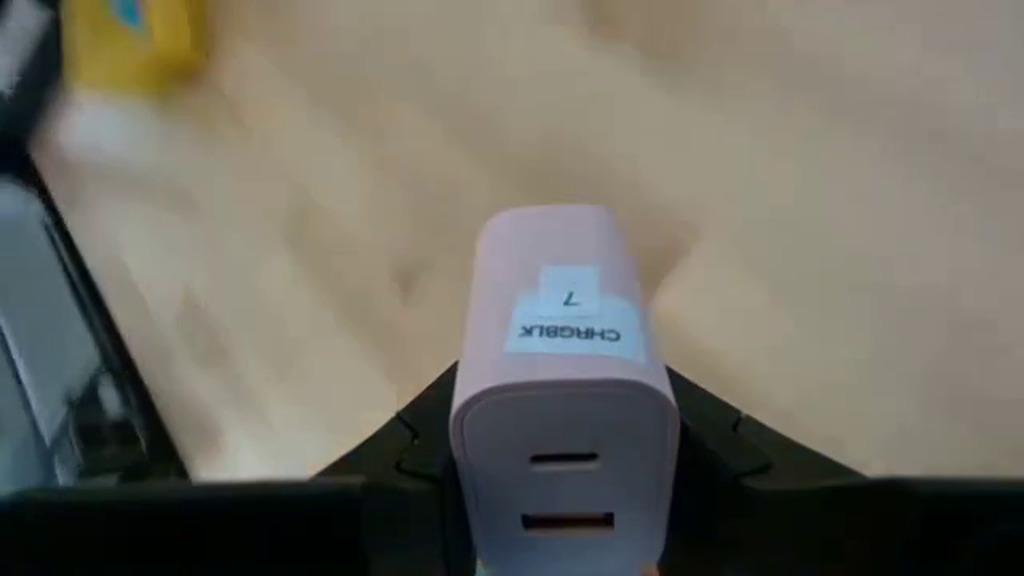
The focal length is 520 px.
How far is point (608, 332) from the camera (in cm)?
6.9
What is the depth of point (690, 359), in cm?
24.9
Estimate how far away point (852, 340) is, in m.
0.221
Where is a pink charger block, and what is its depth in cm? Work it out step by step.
Pixel: (559, 389)
Endpoints: (455, 390), (672, 390)
Size in pixels = 672 − 455 = 217 px
Real size ≈ 2.7 cm
Distance from the camera = focal length × real size ÷ size in pixels = 520 × 2.7 ÷ 217 = 6.5 cm
